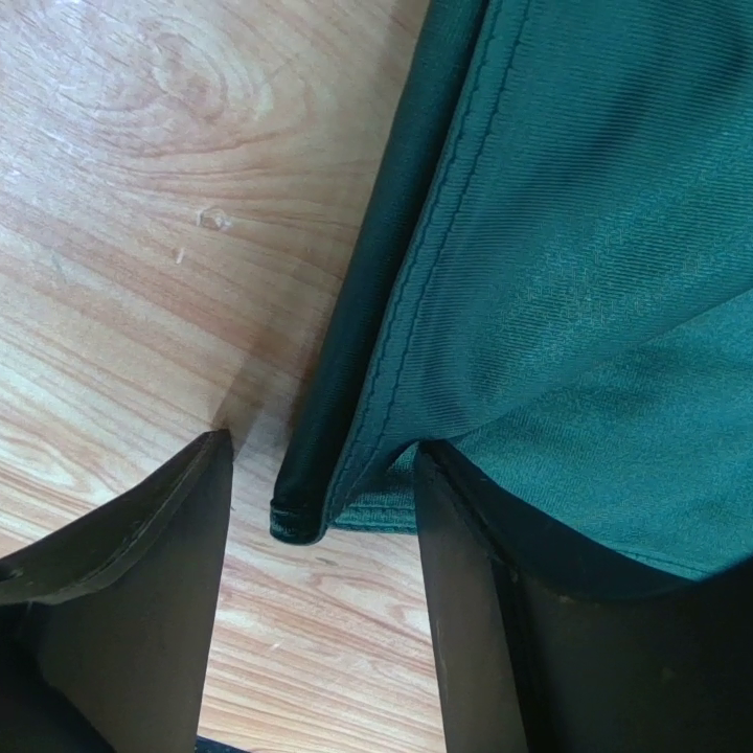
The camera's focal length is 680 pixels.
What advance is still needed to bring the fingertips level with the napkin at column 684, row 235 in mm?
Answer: Looks like 17mm.
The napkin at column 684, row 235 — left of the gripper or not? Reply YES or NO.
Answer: NO
